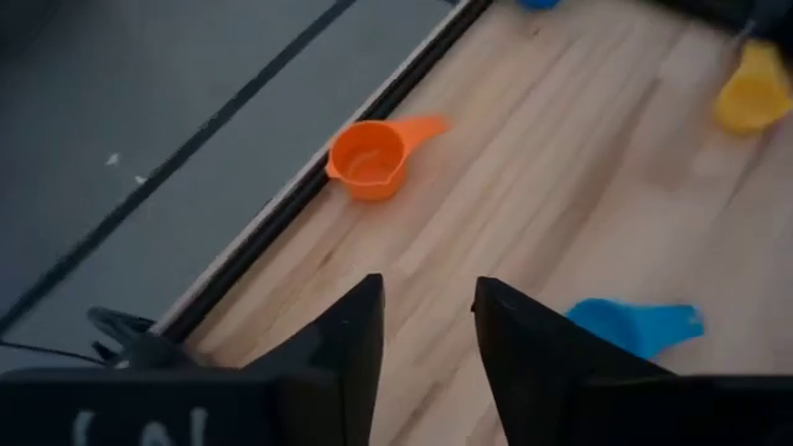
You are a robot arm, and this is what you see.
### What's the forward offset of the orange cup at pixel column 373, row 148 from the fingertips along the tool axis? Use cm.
38.7

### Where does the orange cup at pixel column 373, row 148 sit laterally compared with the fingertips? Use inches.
left 1.7

